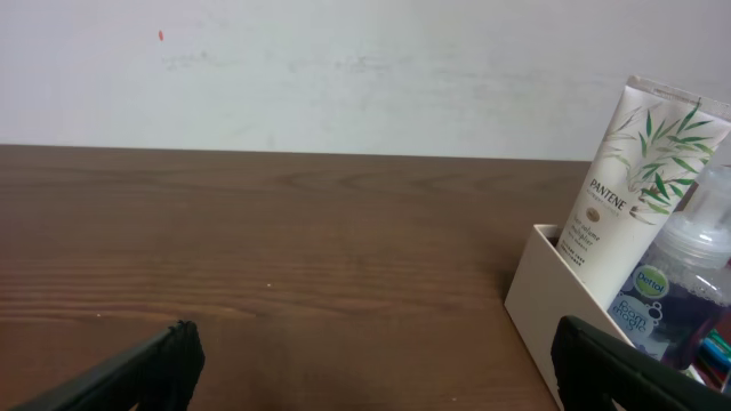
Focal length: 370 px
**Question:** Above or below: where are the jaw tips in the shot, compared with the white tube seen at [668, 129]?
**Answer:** below

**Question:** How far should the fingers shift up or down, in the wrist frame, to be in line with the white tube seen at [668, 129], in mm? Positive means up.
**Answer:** +19

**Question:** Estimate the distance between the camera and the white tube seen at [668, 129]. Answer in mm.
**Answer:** 212

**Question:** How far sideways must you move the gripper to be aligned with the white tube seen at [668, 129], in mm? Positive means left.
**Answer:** -174

